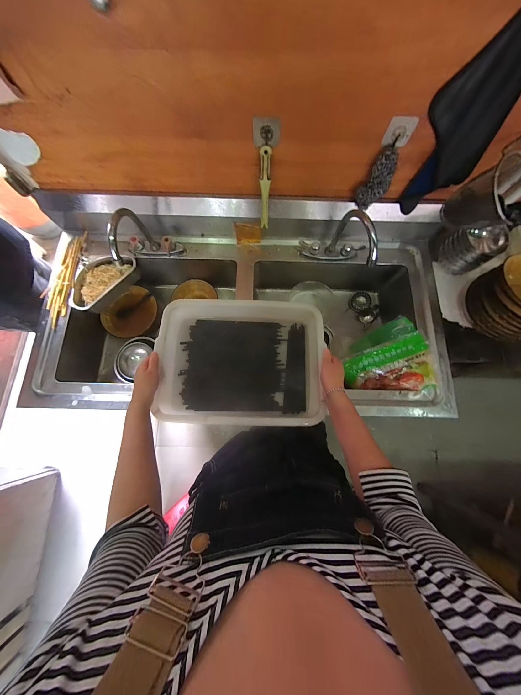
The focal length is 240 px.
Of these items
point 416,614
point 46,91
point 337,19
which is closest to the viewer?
point 416,614

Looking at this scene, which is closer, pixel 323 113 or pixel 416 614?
pixel 416 614

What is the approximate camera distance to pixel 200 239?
0.747 metres

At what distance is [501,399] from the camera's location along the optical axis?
1255 mm

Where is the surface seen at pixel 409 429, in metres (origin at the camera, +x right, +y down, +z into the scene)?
(0.822, 0.455, 1.313)

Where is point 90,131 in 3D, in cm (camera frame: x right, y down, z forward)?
(-36.8, -46.7, 51.4)

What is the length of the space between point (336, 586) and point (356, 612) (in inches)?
0.72

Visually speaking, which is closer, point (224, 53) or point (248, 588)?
point (248, 588)

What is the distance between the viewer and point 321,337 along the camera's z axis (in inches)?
22.98

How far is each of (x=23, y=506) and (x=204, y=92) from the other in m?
1.448

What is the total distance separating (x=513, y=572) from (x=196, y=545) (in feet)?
4.371

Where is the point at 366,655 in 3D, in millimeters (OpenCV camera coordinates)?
(68, 198, 153)

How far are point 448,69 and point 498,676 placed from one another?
0.747 metres

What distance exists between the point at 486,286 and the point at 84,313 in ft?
3.764

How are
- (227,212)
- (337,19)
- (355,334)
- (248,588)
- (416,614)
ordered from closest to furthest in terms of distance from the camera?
(416,614) → (248,588) → (337,19) → (227,212) → (355,334)

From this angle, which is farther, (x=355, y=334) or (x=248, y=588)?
(x=355, y=334)

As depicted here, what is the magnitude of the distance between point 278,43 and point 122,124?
0.342 meters

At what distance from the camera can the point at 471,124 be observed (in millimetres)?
461

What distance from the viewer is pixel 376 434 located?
136.0cm

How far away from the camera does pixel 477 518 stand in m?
1.036

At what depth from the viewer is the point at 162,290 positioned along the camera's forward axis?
928 millimetres

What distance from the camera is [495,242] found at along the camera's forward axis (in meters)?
0.635

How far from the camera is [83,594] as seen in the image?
231mm
